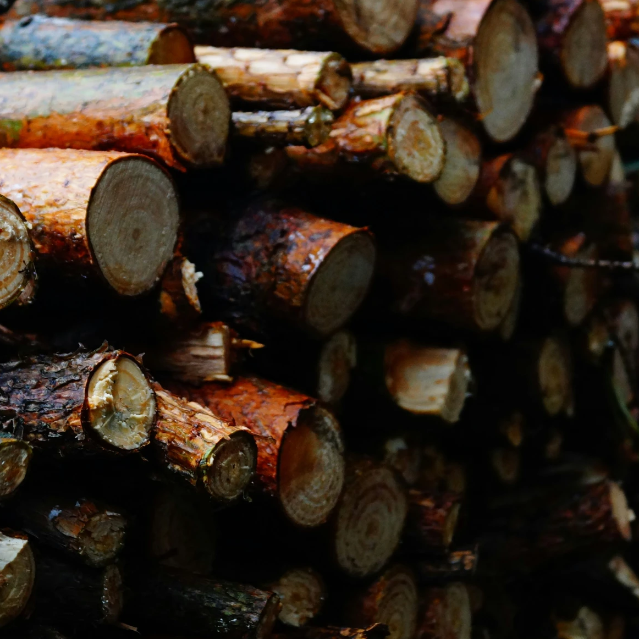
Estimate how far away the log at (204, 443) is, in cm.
185.0
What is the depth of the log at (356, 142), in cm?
223.4
